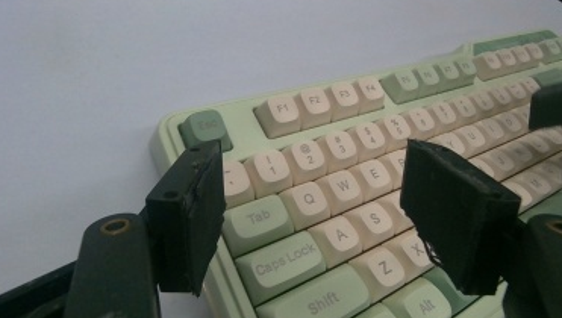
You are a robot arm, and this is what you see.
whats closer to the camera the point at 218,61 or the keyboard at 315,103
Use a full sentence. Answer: Depth-wise, of the point at 218,61 and the keyboard at 315,103, the nearer is the keyboard at 315,103.
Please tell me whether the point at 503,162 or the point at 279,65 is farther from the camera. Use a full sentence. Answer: Between the point at 279,65 and the point at 503,162, the one that lies farther from the camera is the point at 279,65.
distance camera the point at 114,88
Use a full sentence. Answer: The camera sees the point at 114,88 at a depth of 19.3 cm.
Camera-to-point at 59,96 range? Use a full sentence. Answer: The distance from the camera to the point at 59,96 is 18.2 cm.
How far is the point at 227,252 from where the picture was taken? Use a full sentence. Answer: The camera is separated from the point at 227,252 by 12.4 cm.
